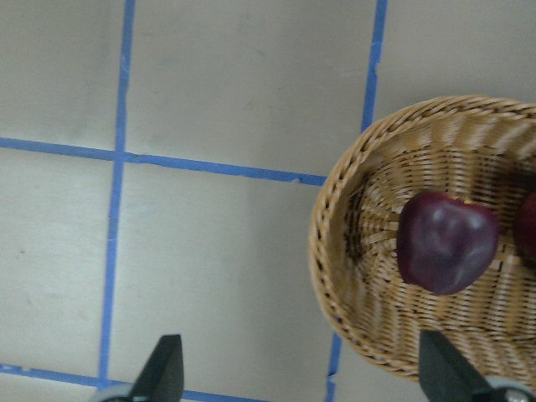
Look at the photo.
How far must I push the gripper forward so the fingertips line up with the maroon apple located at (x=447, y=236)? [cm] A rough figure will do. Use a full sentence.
Along the tool axis, the maroon apple located at (x=447, y=236) sits beyond the tool tip by 15 cm.
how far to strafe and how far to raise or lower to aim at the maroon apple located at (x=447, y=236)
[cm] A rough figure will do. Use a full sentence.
Lining the jaws up with the maroon apple located at (x=447, y=236) requires a translation of 13 cm right and 2 cm up.
